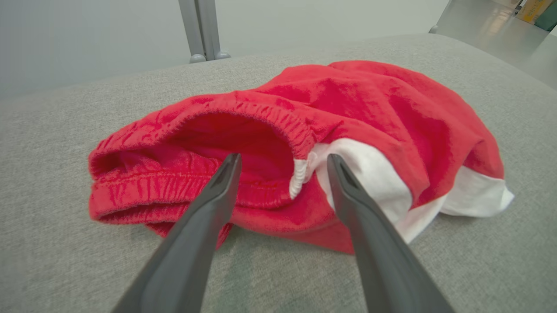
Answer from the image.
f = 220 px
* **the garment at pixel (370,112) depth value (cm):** 13.9
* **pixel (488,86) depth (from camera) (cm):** 29.2
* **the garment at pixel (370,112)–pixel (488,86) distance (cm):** 29.7
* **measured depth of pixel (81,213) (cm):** 13.2
